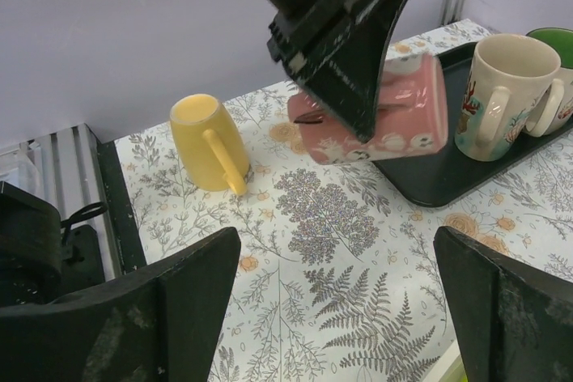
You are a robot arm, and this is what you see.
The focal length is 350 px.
- If this photo were printed on thin paper, held up to a light and viewed from the back, on which side would the tray at pixel (x=431, y=179) be: right or left?
= left
- Leave the rightmost of the two items and take the other. Which one gets taken, the pink mug at pixel (x=412, y=129) or the handle at pixel (x=233, y=177)?
= the handle
- In which direction, leftward or rightward from the camera, would a sideways sweep of the pink mug at pixel (x=412, y=129) bring it into contact with the yellow mug at pixel (x=207, y=138)?
= leftward
